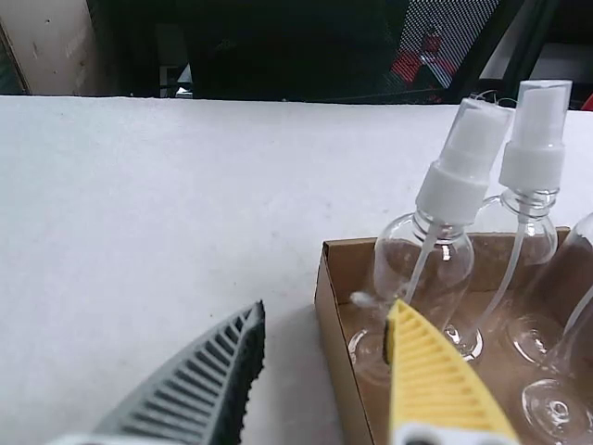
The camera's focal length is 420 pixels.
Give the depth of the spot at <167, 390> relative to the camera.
8.7cm.
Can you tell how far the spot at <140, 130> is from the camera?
40.1cm.
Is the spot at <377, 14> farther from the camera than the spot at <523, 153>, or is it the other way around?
The spot at <377, 14>.
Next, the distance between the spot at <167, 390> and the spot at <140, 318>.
18.2cm.
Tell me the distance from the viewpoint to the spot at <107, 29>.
126.8cm.
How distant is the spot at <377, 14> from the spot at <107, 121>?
36.5cm.
